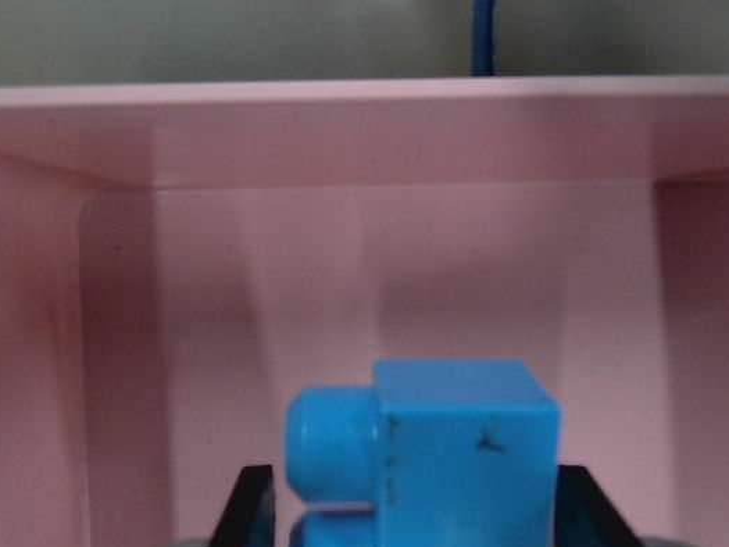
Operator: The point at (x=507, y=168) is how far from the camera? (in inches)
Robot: Approximately 8.3 in
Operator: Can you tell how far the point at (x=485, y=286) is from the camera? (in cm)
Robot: Approximately 23.6 cm
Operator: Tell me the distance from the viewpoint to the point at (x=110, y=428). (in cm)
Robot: Approximately 23.4 cm
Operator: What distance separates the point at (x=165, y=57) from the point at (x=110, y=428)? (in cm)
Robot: Approximately 13.5 cm
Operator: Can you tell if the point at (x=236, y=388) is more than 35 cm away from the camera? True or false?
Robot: False
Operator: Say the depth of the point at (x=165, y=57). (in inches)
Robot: Approximately 9.1 in
